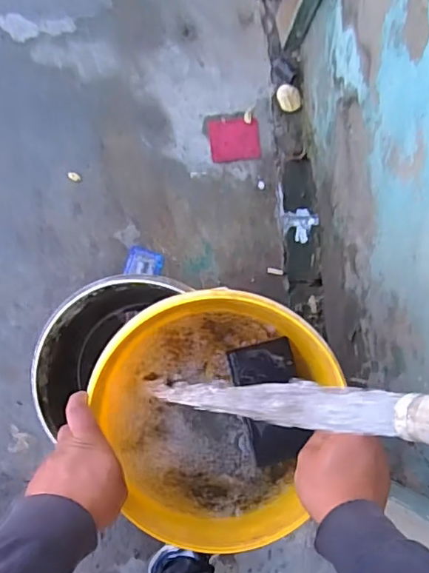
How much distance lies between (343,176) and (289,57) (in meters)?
0.334

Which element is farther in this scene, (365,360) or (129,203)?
(129,203)

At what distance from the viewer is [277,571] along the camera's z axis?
1046 mm

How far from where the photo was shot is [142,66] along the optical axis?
1.184 meters

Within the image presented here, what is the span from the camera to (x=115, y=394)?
1.828 feet

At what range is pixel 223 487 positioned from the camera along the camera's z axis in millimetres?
574

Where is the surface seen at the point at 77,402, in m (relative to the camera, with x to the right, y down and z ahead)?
(-0.128, 0.112, 0.488)

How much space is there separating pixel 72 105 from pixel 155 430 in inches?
31.00

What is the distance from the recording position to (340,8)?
1.001 m

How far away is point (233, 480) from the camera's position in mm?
575

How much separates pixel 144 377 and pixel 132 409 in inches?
1.43

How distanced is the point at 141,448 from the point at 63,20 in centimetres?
94.2

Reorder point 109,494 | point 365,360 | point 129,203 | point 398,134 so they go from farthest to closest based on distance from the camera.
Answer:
1. point 129,203
2. point 365,360
3. point 398,134
4. point 109,494

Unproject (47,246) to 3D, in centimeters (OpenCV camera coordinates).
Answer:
(-33.3, -6.0, 112.4)

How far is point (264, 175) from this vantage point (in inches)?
46.17

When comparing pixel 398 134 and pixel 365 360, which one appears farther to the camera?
pixel 365 360

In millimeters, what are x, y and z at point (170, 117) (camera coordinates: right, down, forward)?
(-87, -308, 1171)

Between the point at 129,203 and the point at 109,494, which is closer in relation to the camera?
the point at 109,494

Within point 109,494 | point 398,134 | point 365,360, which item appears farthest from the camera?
point 365,360

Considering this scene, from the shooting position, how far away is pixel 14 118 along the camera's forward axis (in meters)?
1.150

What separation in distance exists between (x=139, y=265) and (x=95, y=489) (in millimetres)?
722

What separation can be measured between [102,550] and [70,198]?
2.404ft

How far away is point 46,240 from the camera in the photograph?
1123mm
